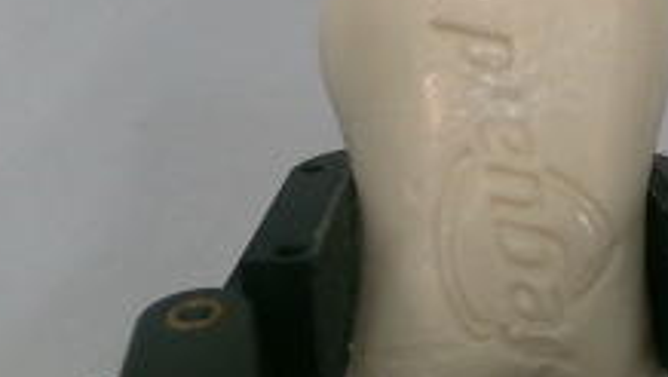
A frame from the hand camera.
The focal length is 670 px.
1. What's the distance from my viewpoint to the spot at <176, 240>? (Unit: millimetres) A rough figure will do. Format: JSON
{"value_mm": 164}
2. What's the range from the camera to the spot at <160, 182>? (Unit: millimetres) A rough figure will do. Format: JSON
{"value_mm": 167}
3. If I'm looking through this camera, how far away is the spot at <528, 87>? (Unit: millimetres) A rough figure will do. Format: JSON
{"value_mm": 73}
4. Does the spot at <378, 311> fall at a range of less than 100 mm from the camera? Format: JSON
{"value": true}
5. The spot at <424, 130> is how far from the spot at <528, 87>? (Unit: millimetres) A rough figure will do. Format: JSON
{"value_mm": 13}
